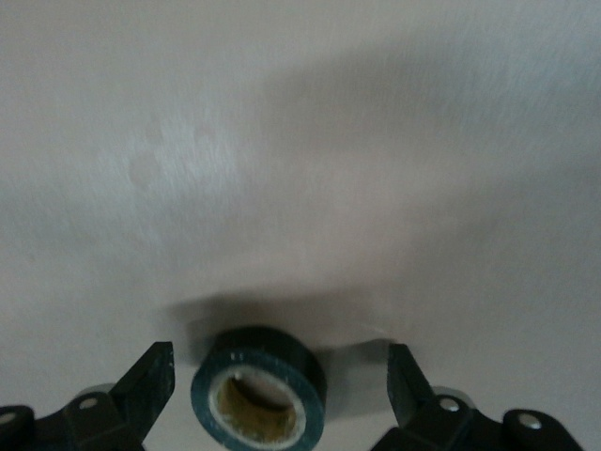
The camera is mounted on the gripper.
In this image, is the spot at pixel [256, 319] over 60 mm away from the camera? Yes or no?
yes
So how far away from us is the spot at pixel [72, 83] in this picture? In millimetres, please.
129 mm
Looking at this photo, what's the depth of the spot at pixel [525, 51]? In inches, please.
4.5 in
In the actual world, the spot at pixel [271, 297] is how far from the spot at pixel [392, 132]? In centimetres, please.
7.6 cm
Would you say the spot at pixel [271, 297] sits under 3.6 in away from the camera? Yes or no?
no
